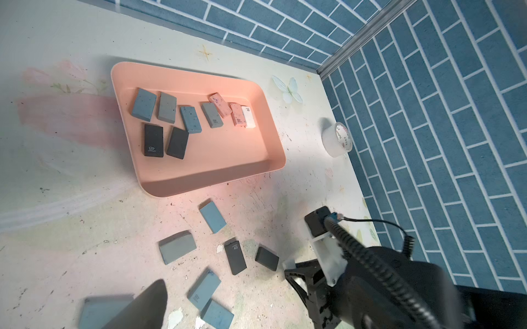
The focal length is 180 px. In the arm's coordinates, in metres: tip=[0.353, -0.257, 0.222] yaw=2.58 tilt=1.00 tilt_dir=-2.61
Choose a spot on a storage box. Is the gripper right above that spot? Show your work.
Storage box: at (210, 177)
Spot straight below the gripper: (168, 265)
Gap right in the picture ≈ 0.047 m
Gap up in the picture ≈ 0.130 m
Picture right, in the arm's axes = (cos(yaw), sin(yaw)) = (cos(2.58), sin(2.58)) = (-0.846, 0.533)
Picture up, in the arm's axes = (-sin(yaw), cos(yaw)) = (-0.533, -0.846)
Move = gap right × picture right + gap up × picture up = 0.047 × (-0.846, 0.533) + 0.130 × (-0.533, -0.846) = (-0.109, -0.085) m
Goal = tip + move = (0.353, -0.257) + (-0.109, -0.085) = (0.244, -0.342) m
Distance to move = √((-0.109)² + (-0.085)²) = 0.138 m
Lined up (within 0.02 m)? 0.138 ≥ 0.02, so no
